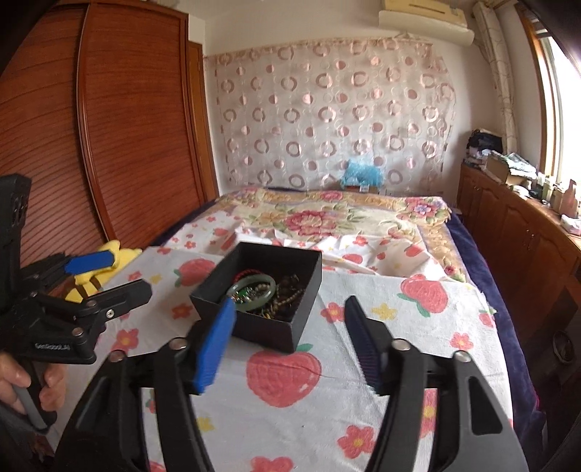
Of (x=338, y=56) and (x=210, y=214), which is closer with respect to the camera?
(x=210, y=214)

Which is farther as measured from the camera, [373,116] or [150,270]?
[373,116]

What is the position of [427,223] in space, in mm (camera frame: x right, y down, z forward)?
(724, -112, 1011)

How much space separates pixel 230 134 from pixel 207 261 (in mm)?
2027

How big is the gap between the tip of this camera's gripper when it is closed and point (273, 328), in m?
0.092

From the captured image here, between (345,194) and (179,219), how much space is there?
1013mm

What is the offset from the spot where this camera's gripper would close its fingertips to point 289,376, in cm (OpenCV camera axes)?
(-0.1, 9.9, 7.3)

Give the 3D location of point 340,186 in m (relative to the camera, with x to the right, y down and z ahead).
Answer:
(0.480, -0.551, 2.014)

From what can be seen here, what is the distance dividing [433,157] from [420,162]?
0.140m

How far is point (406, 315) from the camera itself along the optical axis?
250 millimetres

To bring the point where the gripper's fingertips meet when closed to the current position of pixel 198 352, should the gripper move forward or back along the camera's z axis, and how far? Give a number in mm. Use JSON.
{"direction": "back", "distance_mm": 61}

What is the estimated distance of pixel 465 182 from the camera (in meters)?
1.481

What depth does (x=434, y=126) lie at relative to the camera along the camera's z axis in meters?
1.420

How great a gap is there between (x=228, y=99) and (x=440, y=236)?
2128 millimetres

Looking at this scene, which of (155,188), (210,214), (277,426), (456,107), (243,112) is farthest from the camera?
(243,112)

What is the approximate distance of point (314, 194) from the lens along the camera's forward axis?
1392mm

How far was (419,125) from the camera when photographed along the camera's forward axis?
1.472m

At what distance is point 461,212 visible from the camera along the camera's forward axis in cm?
155.7

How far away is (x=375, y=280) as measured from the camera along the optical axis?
314 mm

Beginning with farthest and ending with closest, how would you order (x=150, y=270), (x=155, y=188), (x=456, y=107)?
(x=456, y=107), (x=155, y=188), (x=150, y=270)

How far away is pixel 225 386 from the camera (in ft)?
0.631

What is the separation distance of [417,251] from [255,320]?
25.37 inches

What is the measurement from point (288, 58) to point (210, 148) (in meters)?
1.225

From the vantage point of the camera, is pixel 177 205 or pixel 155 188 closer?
pixel 155 188

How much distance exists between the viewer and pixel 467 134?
134.5cm

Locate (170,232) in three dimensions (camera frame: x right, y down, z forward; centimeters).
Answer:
(-58.4, -5.9, 98.9)

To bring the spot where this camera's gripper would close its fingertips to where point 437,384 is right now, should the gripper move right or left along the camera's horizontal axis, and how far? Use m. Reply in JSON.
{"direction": "right", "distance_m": 0.051}
